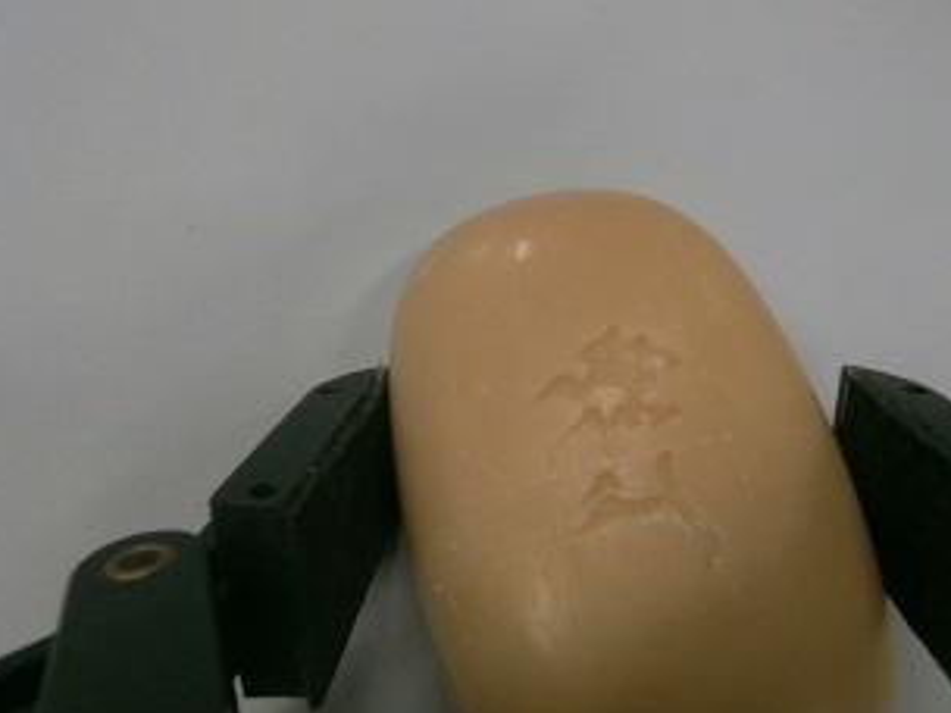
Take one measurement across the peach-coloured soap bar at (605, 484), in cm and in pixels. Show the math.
Actual size ≈ 5.2 cm
Endpoints: (403, 510), (835, 456)
Size in the image = √((835 − 403)² + (510 − 456)²) = 435 px
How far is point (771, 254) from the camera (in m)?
0.125
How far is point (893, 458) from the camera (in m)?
0.081
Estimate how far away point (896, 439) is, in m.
0.080
